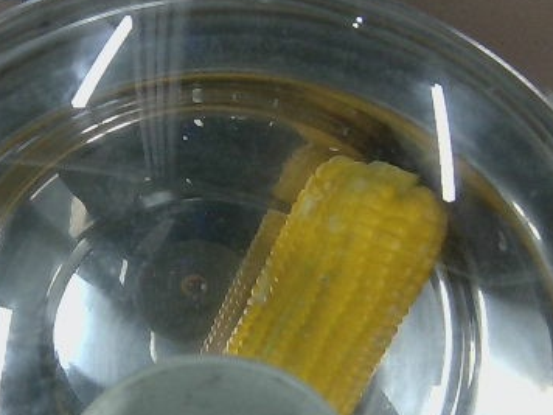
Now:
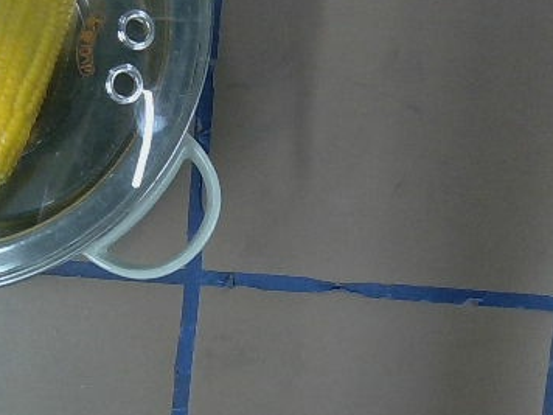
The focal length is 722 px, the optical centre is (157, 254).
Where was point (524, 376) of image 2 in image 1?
out of view
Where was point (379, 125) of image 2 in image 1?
out of view
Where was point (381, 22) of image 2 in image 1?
out of view
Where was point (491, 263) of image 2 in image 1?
out of view
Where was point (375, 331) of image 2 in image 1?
out of view
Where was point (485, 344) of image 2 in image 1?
out of view
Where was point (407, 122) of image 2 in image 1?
out of view
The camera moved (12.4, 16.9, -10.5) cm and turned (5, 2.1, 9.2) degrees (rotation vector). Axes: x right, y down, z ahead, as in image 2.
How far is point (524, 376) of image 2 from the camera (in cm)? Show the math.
Same point in image 1: out of view, so can't triangulate
Depth by eye ≈ 45.6 cm
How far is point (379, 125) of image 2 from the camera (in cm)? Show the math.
Same point in image 1: out of view, so can't triangulate
Depth by eye ≈ 44.1 cm
